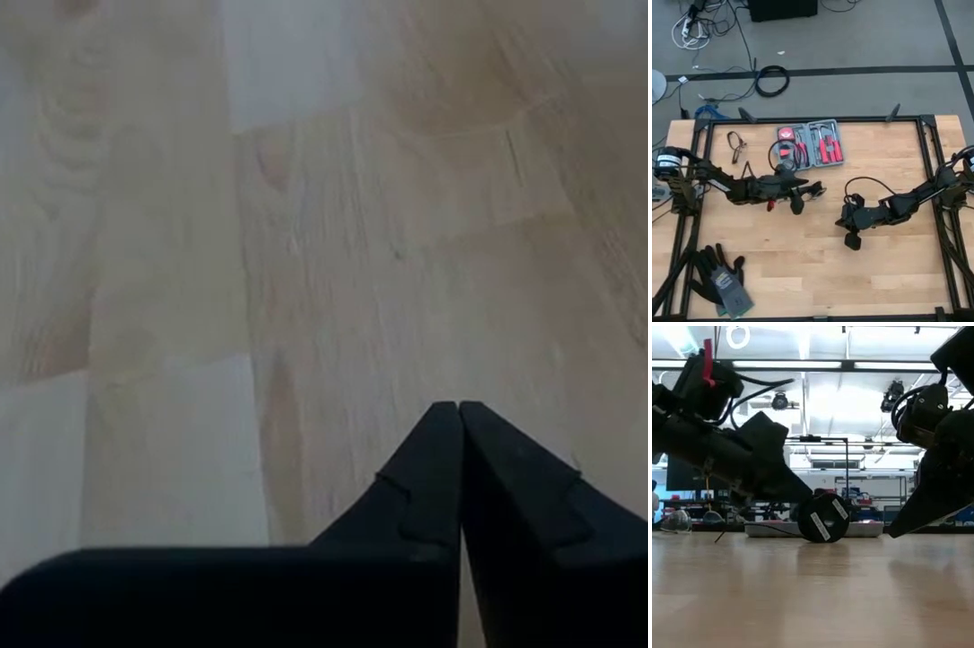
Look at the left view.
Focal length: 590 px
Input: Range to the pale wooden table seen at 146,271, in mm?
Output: Approximately 169 mm.
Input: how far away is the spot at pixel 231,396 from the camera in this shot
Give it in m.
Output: Approximately 0.144 m.
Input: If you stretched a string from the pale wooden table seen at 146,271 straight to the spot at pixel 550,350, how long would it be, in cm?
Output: Approximately 10.9 cm.
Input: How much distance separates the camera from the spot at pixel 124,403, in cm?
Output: Approximately 15.0 cm.
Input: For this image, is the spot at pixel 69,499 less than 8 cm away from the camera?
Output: No.
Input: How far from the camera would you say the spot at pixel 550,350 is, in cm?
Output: Approximately 12.7 cm.
